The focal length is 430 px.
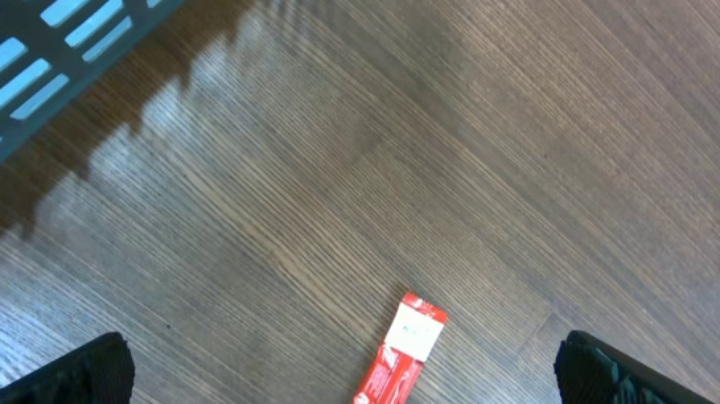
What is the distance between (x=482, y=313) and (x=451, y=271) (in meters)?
0.035

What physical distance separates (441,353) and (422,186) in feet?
0.341

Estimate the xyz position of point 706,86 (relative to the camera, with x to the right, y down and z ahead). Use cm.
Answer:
(26.0, -8.7, 32.7)

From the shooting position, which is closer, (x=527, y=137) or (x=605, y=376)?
(x=605, y=376)

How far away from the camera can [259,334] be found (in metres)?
0.240

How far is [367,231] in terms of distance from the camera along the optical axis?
0.258 metres

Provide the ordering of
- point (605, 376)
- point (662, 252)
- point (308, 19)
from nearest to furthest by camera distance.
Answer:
point (605, 376)
point (308, 19)
point (662, 252)

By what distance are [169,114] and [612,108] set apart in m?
0.292

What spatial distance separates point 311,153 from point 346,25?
3.24 inches

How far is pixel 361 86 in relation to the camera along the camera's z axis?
10.30 inches

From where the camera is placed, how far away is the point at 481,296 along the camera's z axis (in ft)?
0.901

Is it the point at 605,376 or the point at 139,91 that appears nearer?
the point at 605,376

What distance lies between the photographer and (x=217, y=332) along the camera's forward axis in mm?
235

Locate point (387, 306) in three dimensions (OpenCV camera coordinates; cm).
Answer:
(1.7, 6.3, 25.9)

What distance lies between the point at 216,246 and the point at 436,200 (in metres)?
0.135

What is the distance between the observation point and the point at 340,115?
258mm

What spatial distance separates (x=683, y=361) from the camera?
12.25 inches

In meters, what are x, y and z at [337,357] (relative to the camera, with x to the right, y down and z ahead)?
(-0.013, 0.091, 0.250)

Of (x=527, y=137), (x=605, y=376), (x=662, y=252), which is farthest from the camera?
(x=662, y=252)

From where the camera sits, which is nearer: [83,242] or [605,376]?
[605,376]

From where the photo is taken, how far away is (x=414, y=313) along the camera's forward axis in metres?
0.255

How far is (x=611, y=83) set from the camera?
30.6 cm

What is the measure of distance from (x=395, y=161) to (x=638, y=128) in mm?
186
